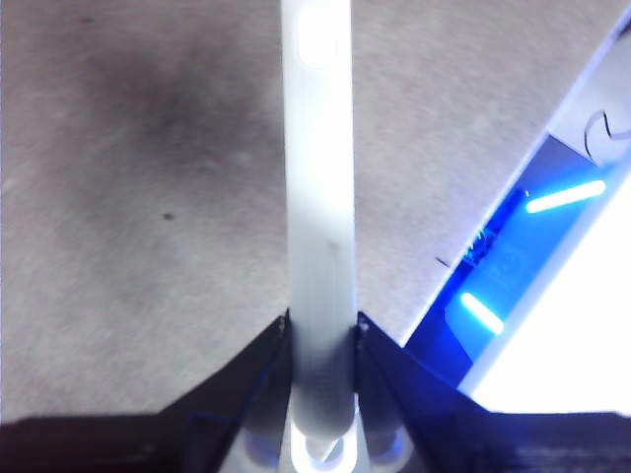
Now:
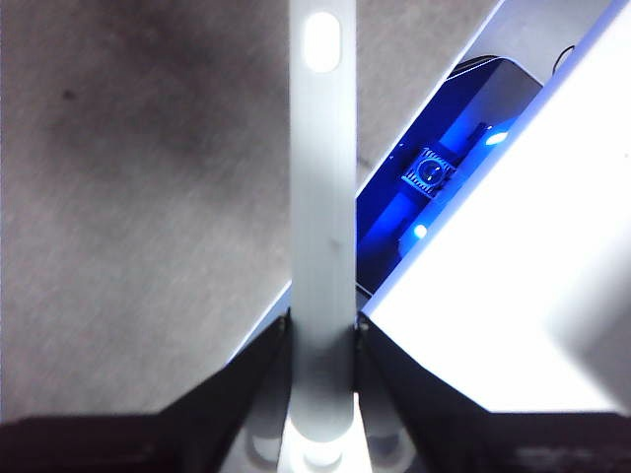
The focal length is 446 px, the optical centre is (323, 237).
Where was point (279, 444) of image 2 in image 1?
moved
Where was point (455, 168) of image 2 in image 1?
[496, 235]
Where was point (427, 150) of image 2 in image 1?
hidden
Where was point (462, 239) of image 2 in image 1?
[548, 334]
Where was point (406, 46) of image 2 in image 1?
[475, 155]
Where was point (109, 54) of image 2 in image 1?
[205, 180]
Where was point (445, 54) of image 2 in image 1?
[513, 159]
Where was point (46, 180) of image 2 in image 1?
[145, 296]
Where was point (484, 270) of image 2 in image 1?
[573, 364]
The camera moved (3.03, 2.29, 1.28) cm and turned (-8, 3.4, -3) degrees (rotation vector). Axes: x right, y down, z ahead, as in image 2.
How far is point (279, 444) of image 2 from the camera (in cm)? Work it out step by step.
Same point in image 1: it moved, so can't triangulate
Depth by eye ≈ 11.3 cm
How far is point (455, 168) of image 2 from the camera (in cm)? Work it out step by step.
Same point in image 1: (496, 235)
Lens distortion: small
Without the rotation = (496, 235) rotated by (8, -3.4, 3) degrees = (469, 181)
Shift in x = 469 - 455 = 14 px
Pixels from centre = 469 - 323 = 146 px
Depth = (focal length × move right - pixels from centre × move ahead) / shift = (446 × 3.03 - 146 × 1.28) / 14 = (1351.38 - 186.88) / 14 = 1164.5 / 14 = 83.2 cm
